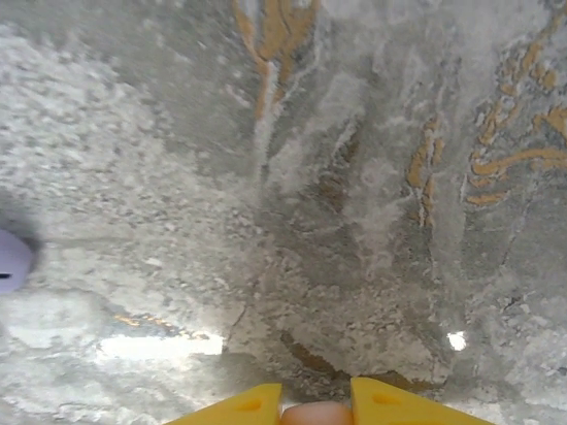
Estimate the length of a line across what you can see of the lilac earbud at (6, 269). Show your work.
Real size ≈ 1.3 cm
Edges: (6, 232), (6, 292)
Size in the image = 292 − 232 = 60 px
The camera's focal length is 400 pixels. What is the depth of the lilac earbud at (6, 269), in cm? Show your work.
Distance from the camera = focal length × real size ÷ size in the image = 400 × 1.3 ÷ 60 = 8.7 cm
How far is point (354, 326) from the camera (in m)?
0.09
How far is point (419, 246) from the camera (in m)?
0.08
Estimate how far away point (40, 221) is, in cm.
8.6
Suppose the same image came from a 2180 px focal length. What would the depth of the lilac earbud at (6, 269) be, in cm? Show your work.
Distance from the camera = focal length × real size ÷ size in the image = 2180 × 1.3 ÷ 60 = 47.2 cm
